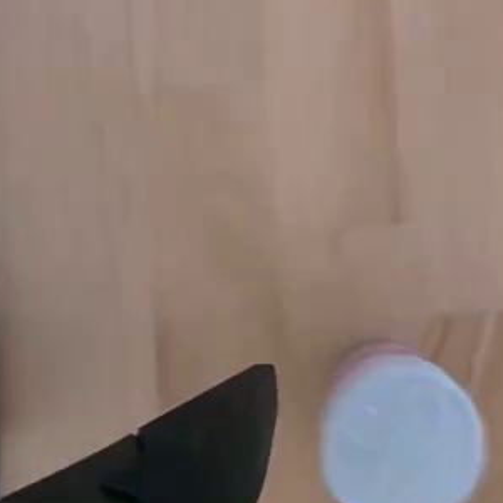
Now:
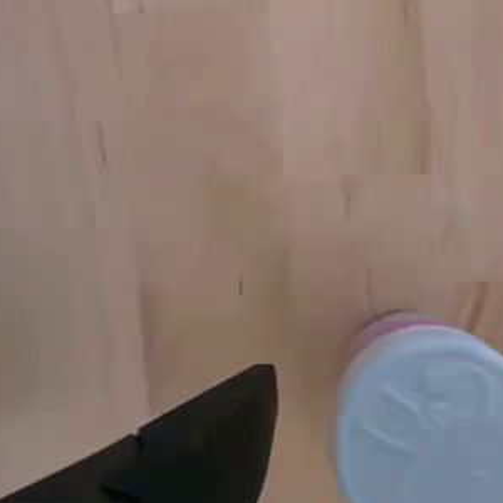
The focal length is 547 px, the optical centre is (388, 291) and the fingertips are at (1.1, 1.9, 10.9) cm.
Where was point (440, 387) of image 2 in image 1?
[406, 406]
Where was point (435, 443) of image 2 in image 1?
[401, 452]
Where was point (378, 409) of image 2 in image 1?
[358, 421]
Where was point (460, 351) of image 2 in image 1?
[419, 373]
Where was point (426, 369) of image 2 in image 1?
[396, 391]
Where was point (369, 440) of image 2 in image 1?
[352, 446]
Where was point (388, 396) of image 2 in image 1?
[366, 411]
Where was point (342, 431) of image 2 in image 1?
[329, 440]
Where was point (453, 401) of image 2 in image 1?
[415, 413]
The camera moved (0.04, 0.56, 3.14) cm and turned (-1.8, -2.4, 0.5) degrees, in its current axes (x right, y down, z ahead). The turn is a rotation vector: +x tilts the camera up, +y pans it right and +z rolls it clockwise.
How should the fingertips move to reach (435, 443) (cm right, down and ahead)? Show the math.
In image 1: (401, 452)
Lens distortion: small
With the camera's turn undone = (401, 452) rotated by (1.8, 2.4, -0.5) degrees = (425, 434)
Disparity in x = 425 - 435 = -10 px
Pixels from centre = 425 - 388 = 37 px
Depth = (focal length × move right - pixels from centre × move ahead) / disparity = (547 × 0.04 - 37 × 3.14) / (-10) = (21.88 - 116.18) / (-10) = -94.3 / (-10) = 9.4 cm
Right of the camera = (x - centre x) × depth / focal length = (435 - 388) × 9.4 / 547 = 0.8 cm
Down from the camera = (y - centre y) × depth / focal length = (443 - 291) × 9.4 / 547 = 2.6 cm
From the fingertips = (right, down, depth) - fingertips = (0.8, 2.6, 9.4) - (1.1, 1.9, 10.9) = (-0.3, 0.7, -1.5) cm
Between the fingers? yes
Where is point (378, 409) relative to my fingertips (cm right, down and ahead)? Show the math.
In image 1: (358, 421)
Lens distortion: small
With the camera's turn undone = (358, 421) rotated by (1.8, 2.4, -0.5) degrees = (382, 403)
Disparity in y = 403 - 409 = -6 px, too small to triangulate
Depth ≈ 9.2 cm
Right of the camera = (x - centre x) × depth / focal length = (378 - 388) × 9.2 / 547 = -0.2 cm
Down from the camera = (y - centre y) × depth / focal length = (409 - 291) × 9.2 / 547 = 2.0 cm
From the fingertips = (right, down, depth) - fingertips = (-0.2, 2.0, 9.2) - (1.1, 1.9, 10.9) = (-1.3, 0.1, -1.7) cm
Between the fingers? yes
